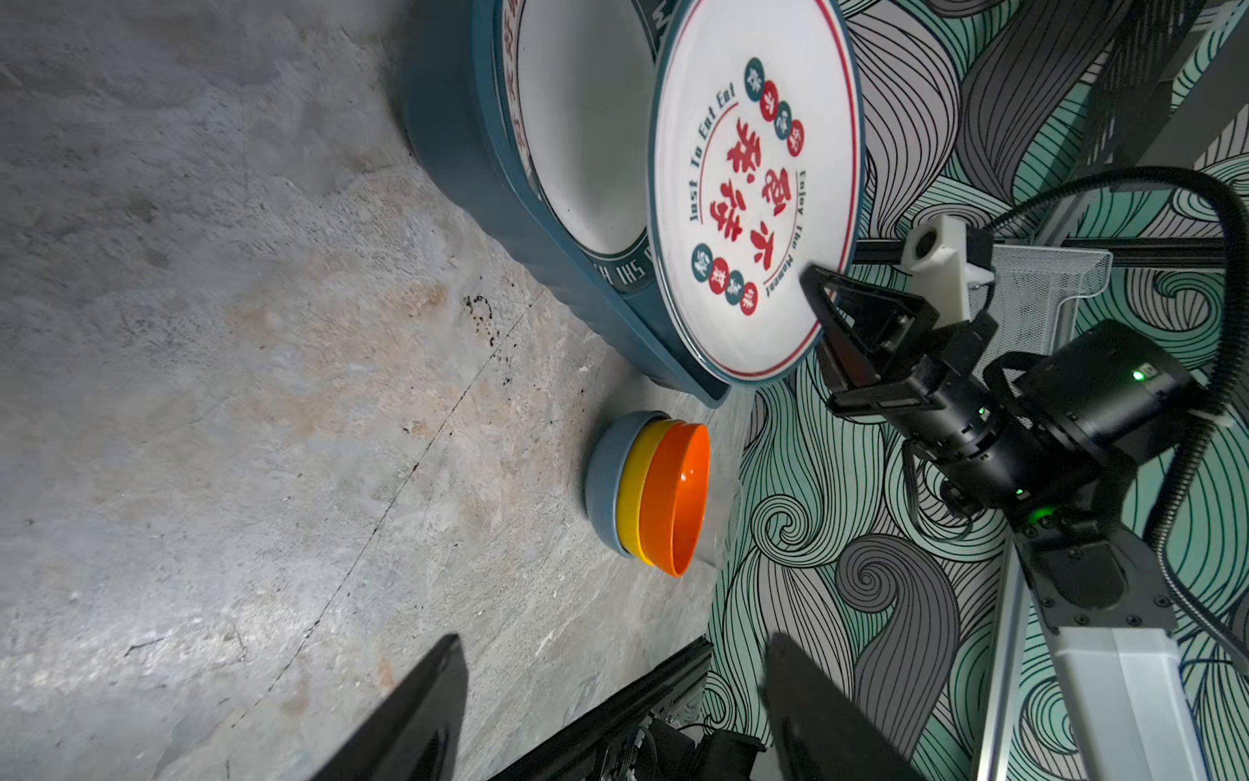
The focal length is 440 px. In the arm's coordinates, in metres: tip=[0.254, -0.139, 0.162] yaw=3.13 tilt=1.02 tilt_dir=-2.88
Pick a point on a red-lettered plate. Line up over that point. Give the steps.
Red-lettered plate: at (756, 115)
Going straight down, the gripper lands at: (279, 487)
Gap right in the image ≈ 0.193 m
Gap up in the image ≈ 0.157 m
Image right, in the arm's axes = (cos(yaw), sin(yaw)) = (cos(3.13), sin(3.13)) = (-1.000, 0.012)
Image up, in the arm's axes = (-sin(yaw), cos(yaw)) = (-0.012, -1.000)
Move = gap right · image right + gap up · image up = 0.193 · (-1.000, 0.012) + 0.157 · (-0.012, -1.000) = (-0.195, -0.155) m
New position = tip + move = (0.254, -0.139) + (-0.195, -0.155) = (0.059, -0.294) m
Length of the move = √((-0.195)² + (-0.155)²) = 0.249 m
Already lined up (within 0.02 m)? 0.249 ≥ 0.02, so no
